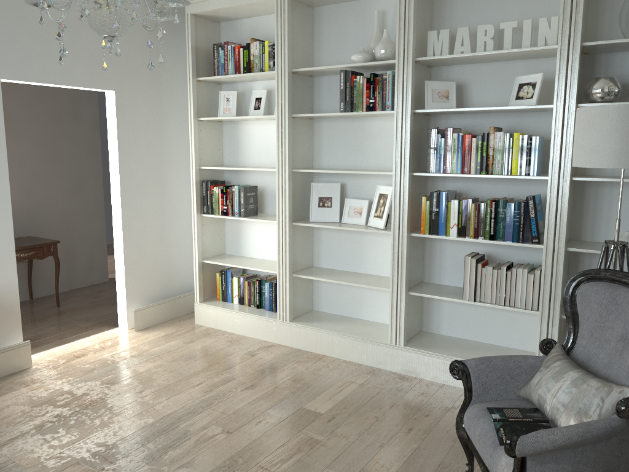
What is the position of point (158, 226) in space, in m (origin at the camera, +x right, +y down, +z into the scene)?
(-1.40, -0.09, 4.89)

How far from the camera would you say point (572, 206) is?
3414mm

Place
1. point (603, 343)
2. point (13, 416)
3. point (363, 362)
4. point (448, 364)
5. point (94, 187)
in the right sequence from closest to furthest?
point (603, 343) → point (13, 416) → point (448, 364) → point (363, 362) → point (94, 187)

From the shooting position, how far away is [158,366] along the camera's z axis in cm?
391

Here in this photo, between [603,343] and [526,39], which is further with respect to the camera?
[526,39]

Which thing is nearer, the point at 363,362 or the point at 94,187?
the point at 363,362

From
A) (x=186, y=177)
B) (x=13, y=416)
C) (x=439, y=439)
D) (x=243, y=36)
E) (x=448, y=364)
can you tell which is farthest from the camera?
(x=186, y=177)

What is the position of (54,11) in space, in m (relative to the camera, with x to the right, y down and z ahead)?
(-1.87, -1.61, 3.91)

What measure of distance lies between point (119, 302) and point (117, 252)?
0.44m

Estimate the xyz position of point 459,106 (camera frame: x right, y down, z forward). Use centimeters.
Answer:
(99, -88, 372)

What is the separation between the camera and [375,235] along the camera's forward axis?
420 centimetres

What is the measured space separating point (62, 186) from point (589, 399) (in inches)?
213

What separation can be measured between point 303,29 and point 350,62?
440 mm

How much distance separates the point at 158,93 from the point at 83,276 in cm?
251

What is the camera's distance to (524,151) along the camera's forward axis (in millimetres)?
3262

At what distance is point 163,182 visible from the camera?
4.89m

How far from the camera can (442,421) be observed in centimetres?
314

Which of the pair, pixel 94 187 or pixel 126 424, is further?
pixel 94 187

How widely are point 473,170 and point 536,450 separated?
6.40ft

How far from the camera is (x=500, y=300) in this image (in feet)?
11.3

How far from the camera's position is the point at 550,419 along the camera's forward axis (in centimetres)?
224

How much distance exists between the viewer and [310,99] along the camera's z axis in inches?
170

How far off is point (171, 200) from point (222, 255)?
0.69 metres
